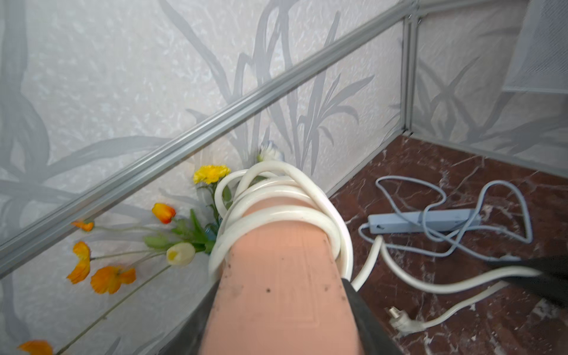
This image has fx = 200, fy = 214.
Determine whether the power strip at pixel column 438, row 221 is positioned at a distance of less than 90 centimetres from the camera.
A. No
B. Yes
B
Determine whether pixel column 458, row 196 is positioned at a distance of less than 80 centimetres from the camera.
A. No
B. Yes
B
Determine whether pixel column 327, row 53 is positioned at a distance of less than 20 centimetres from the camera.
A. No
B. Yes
A
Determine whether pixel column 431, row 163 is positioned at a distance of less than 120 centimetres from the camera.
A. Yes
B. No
A
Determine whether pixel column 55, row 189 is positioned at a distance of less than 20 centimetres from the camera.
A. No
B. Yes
A
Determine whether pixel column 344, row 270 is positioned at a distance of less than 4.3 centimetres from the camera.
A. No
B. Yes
A
